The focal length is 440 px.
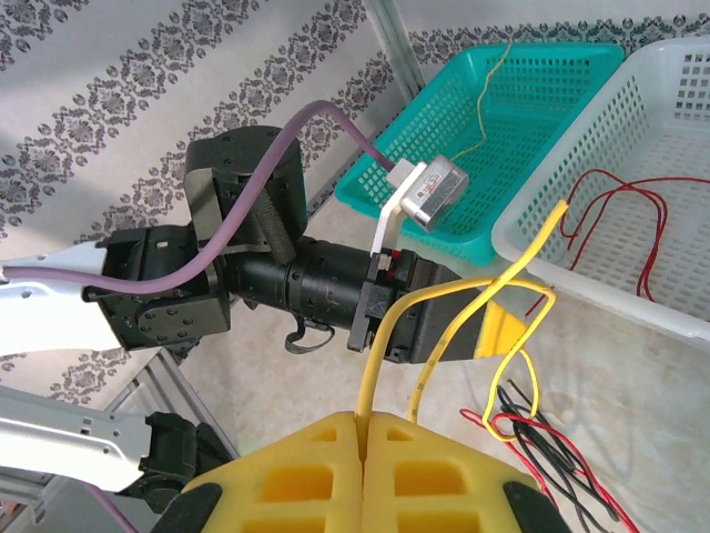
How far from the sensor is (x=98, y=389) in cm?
74.0

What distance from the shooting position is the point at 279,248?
262 mm

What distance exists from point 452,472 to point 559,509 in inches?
15.70

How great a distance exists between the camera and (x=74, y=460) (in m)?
0.40

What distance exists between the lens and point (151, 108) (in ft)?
2.12

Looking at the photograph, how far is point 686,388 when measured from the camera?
39.2 cm

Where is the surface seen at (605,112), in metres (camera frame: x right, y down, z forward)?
(0.294, -0.186, 0.508)

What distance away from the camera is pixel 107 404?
760mm

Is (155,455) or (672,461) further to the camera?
(155,455)

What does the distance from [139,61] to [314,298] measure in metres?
0.54

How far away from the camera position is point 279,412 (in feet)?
1.93

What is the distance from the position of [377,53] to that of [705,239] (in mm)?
659

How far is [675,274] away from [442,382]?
0.27 metres

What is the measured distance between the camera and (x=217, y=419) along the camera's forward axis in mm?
631

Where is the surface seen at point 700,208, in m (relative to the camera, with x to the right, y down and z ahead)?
(0.379, -0.069, 0.473)

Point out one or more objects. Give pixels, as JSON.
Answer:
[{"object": "yellow cable", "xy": [494, 287]}]

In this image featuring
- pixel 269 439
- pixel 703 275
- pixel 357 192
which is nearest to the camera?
pixel 703 275

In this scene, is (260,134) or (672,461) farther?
(672,461)
